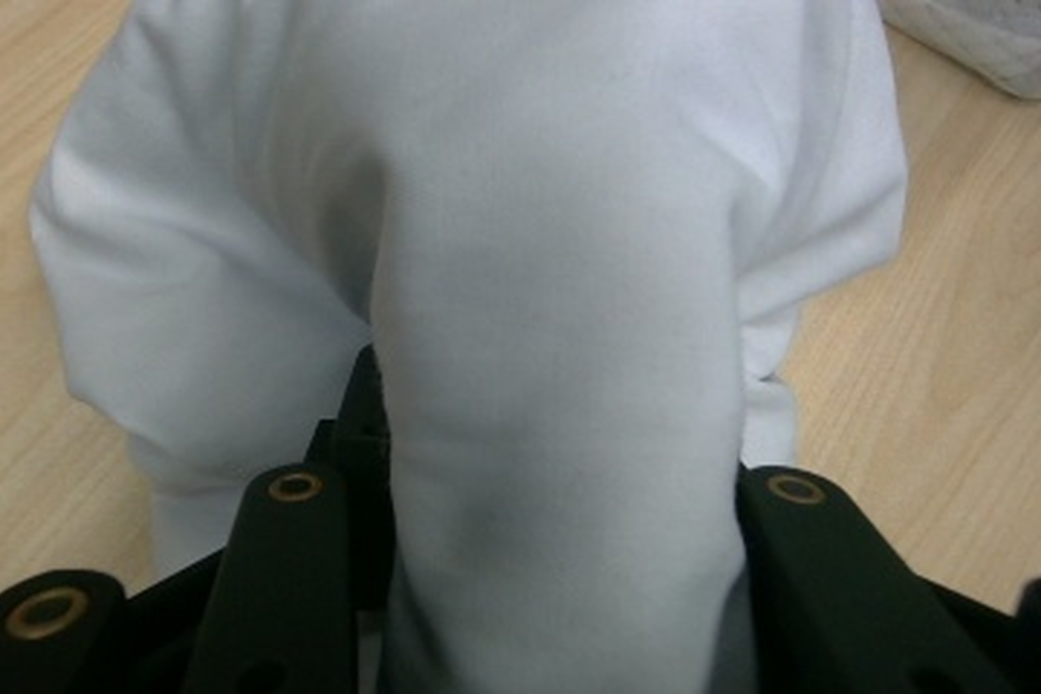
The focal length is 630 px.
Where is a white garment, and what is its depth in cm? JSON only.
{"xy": [542, 192], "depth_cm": 6.0}
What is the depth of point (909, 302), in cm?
15.2
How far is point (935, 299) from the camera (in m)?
0.153
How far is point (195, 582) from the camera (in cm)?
7.1
